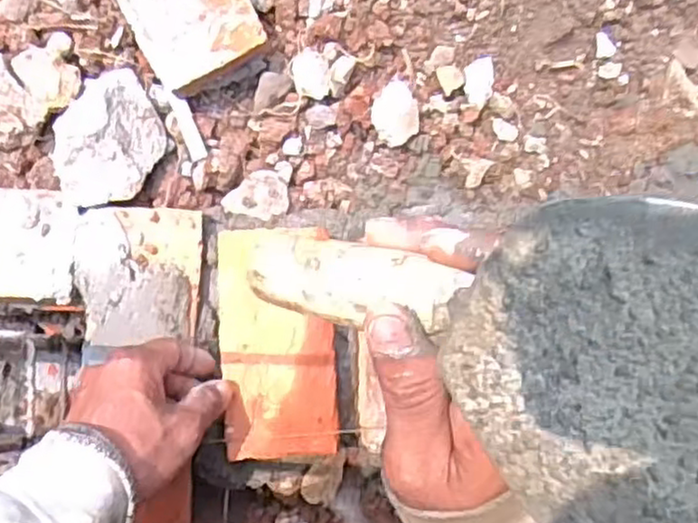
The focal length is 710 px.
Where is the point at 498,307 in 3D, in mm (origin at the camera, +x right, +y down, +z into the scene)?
(38, 12, 185)

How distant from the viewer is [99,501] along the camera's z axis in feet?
1.107

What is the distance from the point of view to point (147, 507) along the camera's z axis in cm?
47.4

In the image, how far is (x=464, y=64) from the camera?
0.551 m

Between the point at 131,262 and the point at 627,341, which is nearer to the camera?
the point at 627,341

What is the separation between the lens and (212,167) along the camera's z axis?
525mm

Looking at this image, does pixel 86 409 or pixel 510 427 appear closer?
pixel 510 427

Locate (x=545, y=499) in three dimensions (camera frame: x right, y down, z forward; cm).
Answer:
(5.2, 6.4, 19.2)

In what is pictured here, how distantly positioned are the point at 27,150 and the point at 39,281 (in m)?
0.112

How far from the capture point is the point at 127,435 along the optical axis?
0.374 metres

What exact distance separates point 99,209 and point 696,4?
0.478 metres

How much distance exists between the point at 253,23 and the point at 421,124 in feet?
0.488

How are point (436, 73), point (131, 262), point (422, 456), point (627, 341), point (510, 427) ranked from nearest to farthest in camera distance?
point (627, 341), point (510, 427), point (422, 456), point (131, 262), point (436, 73)

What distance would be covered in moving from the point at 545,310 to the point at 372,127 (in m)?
0.377

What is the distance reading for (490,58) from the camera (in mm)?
546

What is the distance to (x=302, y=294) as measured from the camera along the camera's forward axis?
0.295 meters

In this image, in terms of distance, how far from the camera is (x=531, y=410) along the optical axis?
0.187 meters

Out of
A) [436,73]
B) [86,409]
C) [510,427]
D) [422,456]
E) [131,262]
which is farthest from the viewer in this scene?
[436,73]

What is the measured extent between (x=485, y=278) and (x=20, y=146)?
17.82 inches

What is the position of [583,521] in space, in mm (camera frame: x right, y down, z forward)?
(61, 68, 187)

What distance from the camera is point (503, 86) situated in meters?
0.560

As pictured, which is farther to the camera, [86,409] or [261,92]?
[261,92]

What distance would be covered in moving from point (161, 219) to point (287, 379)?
14.7 centimetres
